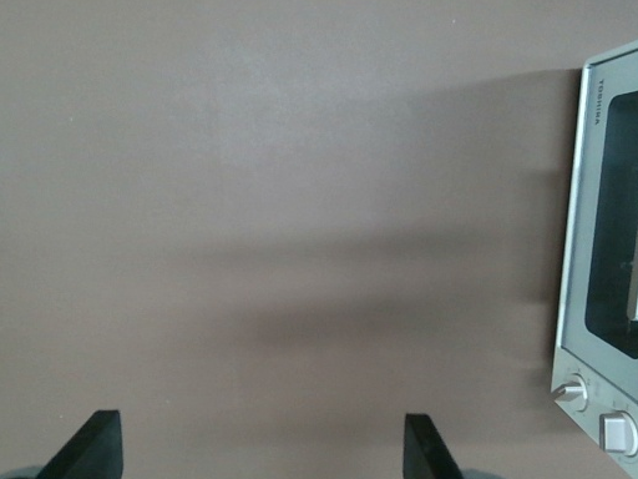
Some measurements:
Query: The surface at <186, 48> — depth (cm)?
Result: approx. 50.2 centimeters
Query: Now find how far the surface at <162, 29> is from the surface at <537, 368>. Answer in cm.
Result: approx. 56.7 centimeters
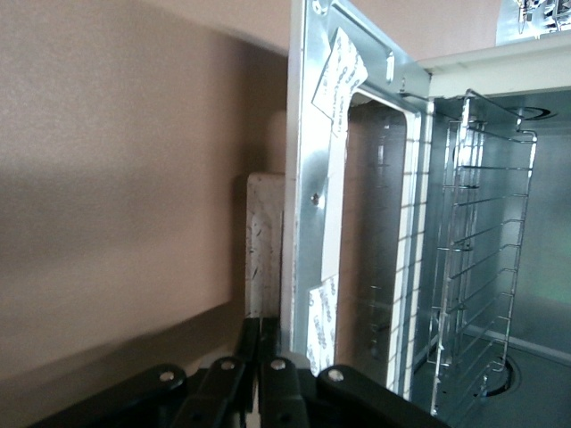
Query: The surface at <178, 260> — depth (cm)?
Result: approx. 15.9 centimeters
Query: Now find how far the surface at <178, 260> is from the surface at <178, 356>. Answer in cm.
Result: approx. 4.7 centimeters
